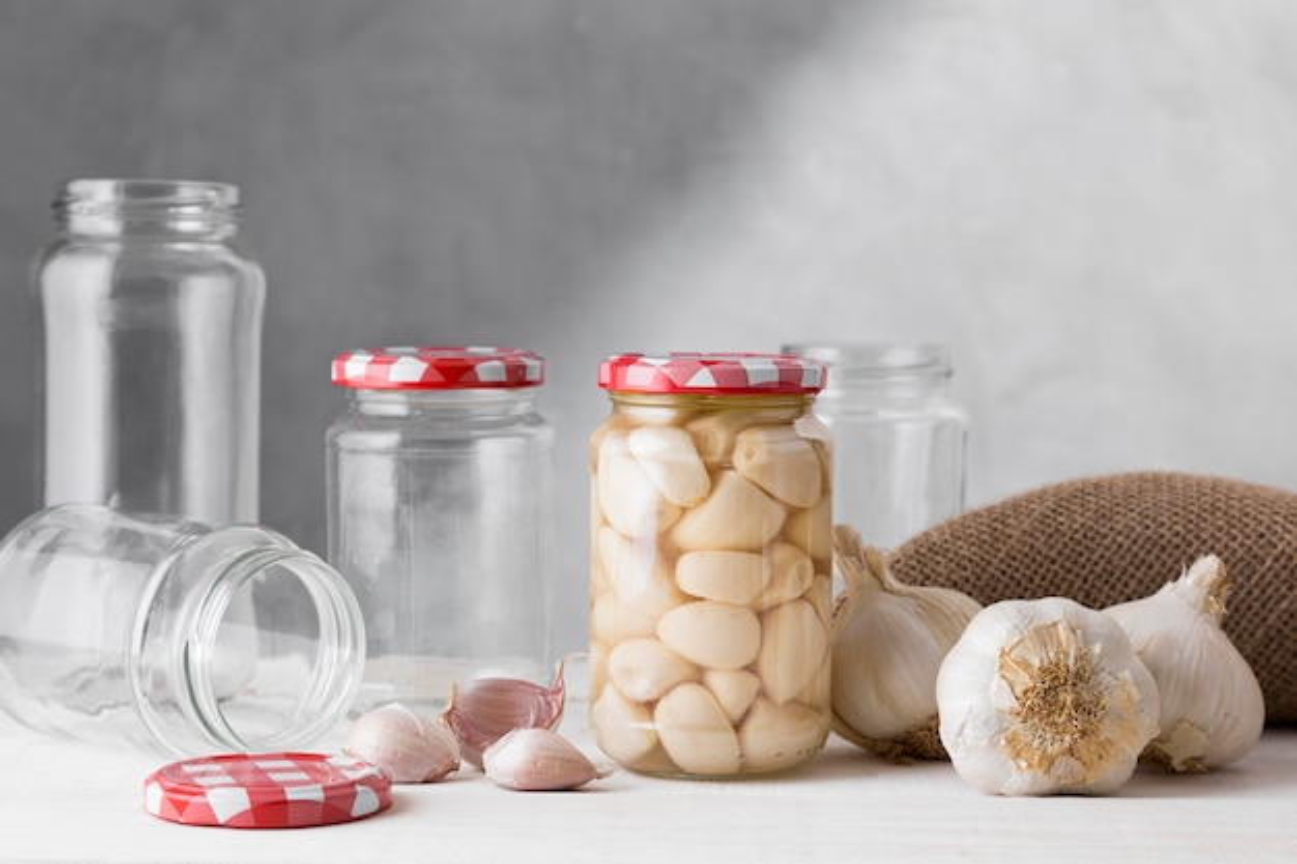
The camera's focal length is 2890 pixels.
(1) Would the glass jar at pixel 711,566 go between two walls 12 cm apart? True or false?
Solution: True
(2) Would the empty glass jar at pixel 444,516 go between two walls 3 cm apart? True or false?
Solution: False
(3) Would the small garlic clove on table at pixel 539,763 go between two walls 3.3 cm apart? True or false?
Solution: True
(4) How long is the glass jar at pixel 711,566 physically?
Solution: Approx. 12.3 cm
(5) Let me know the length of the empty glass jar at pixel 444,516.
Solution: Approx. 11.8 cm
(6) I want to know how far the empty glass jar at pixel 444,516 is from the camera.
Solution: Approx. 95.4 cm
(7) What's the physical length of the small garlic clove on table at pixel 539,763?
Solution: Approx. 3.7 cm
